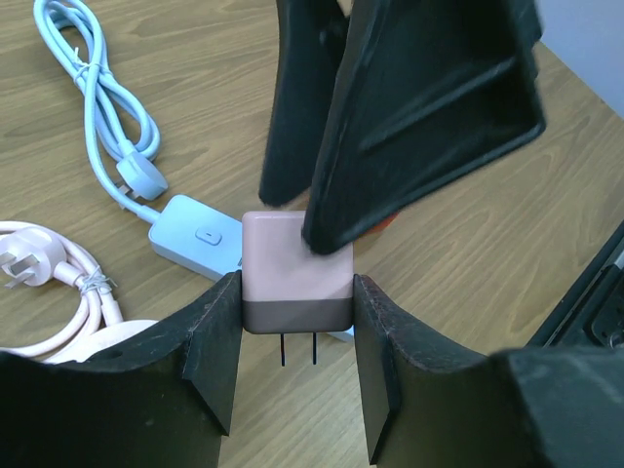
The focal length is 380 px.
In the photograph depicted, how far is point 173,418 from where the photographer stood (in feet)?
0.23

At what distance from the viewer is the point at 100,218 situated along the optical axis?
0.941 ft

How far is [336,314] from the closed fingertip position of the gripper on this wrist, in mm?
21

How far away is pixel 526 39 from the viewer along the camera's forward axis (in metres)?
0.10

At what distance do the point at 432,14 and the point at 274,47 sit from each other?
1.161 ft

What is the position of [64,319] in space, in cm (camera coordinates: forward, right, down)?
(25.2, -16.7, 5.3)

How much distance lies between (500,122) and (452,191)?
297 millimetres

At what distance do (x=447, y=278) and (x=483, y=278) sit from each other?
41mm

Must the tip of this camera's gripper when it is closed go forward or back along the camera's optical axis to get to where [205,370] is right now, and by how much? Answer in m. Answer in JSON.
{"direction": "back", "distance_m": 0.059}

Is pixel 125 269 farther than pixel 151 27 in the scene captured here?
No

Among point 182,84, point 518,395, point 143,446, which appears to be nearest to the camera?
point 518,395

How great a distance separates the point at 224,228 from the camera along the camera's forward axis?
0.28m

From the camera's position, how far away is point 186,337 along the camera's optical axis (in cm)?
8.5

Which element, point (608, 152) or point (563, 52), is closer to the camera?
point (608, 152)

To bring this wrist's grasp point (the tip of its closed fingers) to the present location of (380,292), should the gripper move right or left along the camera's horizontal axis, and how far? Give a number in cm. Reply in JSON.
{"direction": "right", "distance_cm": 2.6}

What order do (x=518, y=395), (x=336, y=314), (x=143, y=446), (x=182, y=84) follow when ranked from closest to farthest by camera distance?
(x=518, y=395) → (x=143, y=446) → (x=336, y=314) → (x=182, y=84)

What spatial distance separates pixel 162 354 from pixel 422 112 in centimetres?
9.6

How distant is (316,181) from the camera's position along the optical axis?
0.12 meters

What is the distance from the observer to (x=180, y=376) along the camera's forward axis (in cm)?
7.6

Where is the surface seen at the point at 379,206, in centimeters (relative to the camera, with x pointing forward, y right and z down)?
(12.3, 2.1, -1.1)

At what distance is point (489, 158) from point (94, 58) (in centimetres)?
32.8

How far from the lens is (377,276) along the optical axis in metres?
0.33

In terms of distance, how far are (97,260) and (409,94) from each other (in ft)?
0.83

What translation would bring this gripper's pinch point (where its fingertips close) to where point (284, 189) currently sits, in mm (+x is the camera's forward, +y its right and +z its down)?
(26, -8, -39)

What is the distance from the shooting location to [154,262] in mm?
284

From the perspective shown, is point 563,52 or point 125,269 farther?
point 563,52

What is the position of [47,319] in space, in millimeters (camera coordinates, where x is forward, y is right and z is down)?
(249, -177, 53)
